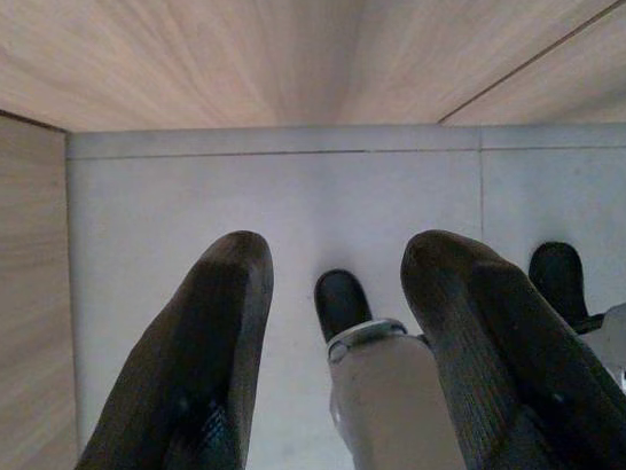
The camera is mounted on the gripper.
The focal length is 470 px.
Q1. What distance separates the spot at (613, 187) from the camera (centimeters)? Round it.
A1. approximately 65 cm

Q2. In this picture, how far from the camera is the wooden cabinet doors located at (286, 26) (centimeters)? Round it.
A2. approximately 27 cm

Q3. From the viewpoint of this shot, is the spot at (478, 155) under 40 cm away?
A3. nope

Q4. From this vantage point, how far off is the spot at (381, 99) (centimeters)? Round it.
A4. approximately 46 cm

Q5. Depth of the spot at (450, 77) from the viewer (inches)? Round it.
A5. approximately 15 in

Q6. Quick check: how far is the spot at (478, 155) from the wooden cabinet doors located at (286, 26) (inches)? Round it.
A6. approximately 18 in

